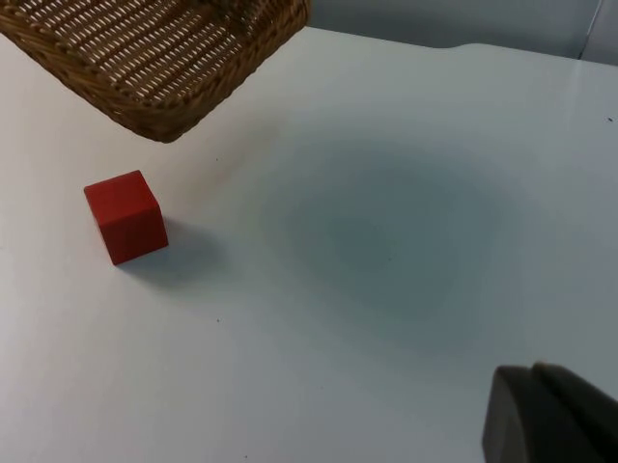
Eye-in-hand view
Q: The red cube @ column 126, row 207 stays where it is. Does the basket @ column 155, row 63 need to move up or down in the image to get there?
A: down
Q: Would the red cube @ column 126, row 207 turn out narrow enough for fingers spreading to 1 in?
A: no
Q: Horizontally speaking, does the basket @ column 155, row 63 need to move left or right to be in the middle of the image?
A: right
